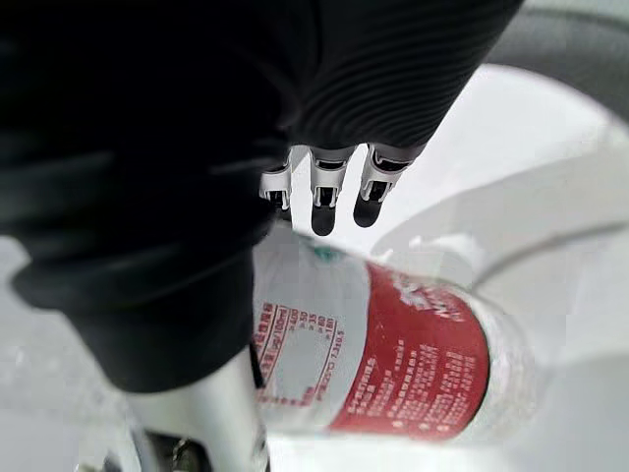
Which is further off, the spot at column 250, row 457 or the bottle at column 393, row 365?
the bottle at column 393, row 365
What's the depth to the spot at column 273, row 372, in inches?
2.8 inches
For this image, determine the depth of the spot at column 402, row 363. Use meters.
0.086 meters
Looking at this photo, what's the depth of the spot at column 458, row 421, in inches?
3.8 inches
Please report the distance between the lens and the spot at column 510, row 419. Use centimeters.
10.2 centimeters
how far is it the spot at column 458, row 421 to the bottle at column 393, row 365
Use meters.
0.035 meters
